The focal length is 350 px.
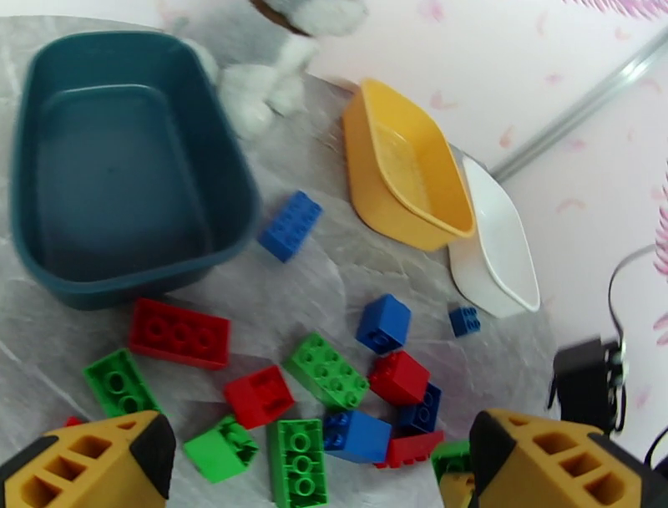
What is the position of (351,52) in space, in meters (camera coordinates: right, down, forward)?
(0.040, -0.315, 0.457)

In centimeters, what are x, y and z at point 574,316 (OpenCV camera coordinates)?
(54.4, 11.8, 60.7)

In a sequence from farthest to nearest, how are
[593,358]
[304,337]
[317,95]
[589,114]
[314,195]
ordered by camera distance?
[589,114] → [317,95] → [314,195] → [304,337] → [593,358]

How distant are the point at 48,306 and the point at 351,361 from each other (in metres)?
0.241

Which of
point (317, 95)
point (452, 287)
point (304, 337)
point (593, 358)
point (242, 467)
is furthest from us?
point (317, 95)

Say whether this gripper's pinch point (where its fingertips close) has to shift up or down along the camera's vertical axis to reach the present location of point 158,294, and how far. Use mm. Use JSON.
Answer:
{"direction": "up", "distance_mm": 27}

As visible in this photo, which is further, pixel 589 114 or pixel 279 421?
pixel 589 114

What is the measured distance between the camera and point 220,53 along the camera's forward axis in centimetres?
27.2

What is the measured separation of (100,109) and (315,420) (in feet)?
1.049

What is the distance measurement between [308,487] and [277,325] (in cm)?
12.6

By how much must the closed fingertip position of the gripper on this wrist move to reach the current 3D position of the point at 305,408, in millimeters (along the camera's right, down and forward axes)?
(-17, 61, 156)

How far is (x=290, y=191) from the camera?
1.122 feet

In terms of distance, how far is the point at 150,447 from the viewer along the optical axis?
0.251 ft

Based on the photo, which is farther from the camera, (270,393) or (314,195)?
(314,195)

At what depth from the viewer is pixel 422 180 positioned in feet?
1.625

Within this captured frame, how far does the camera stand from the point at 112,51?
0.228 m

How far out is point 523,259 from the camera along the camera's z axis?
0.494 meters

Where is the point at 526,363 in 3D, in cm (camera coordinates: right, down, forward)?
(32.2, 16.2, 47.2)

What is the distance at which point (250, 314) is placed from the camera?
259 mm

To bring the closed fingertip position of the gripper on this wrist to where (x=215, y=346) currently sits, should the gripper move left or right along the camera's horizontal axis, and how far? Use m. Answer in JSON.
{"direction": "left", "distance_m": 0.072}

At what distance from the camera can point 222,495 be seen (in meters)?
0.182

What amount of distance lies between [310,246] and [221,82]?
179 millimetres

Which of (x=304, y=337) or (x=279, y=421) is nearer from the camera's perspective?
(x=279, y=421)

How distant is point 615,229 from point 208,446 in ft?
2.605

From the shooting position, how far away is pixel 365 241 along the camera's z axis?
0.370m

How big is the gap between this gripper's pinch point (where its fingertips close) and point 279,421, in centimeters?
13.3

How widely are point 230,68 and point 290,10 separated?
78 millimetres
